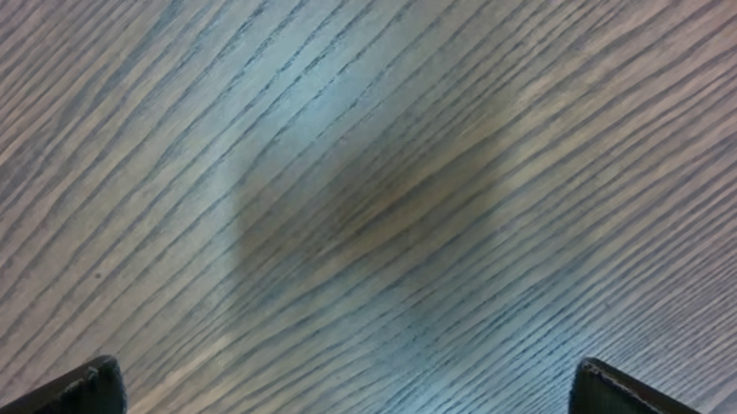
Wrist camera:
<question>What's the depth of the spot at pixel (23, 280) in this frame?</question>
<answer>I'd estimate 20 cm.</answer>
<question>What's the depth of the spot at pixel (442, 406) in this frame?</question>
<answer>I'd estimate 21 cm.</answer>
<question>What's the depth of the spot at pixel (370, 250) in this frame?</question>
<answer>I'd estimate 20 cm.</answer>
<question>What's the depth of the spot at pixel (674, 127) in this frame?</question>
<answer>I'd estimate 20 cm.</answer>
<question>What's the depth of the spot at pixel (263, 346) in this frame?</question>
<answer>I'd estimate 21 cm.</answer>
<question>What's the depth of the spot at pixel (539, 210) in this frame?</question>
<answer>I'd estimate 20 cm.</answer>
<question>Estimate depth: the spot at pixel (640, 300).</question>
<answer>21 cm from the camera.</answer>
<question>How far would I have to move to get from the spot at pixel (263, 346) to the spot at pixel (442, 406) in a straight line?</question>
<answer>About 9 cm apart.</answer>
